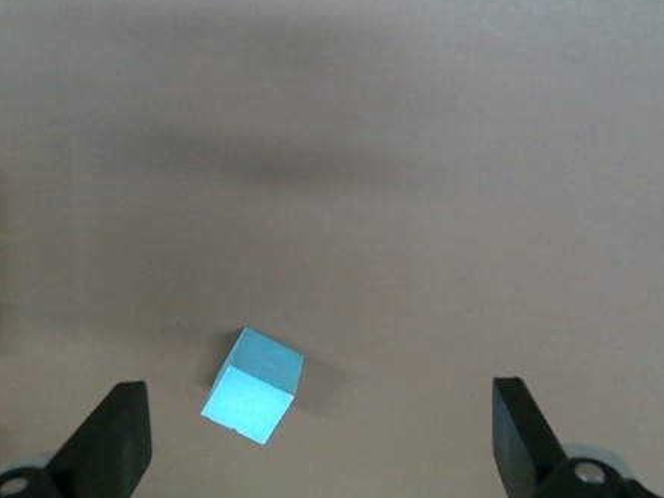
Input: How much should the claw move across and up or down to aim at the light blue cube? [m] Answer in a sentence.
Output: Slide 0.073 metres left and 0.152 metres down.
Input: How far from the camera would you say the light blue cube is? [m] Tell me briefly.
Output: Estimated at 0.481 metres.
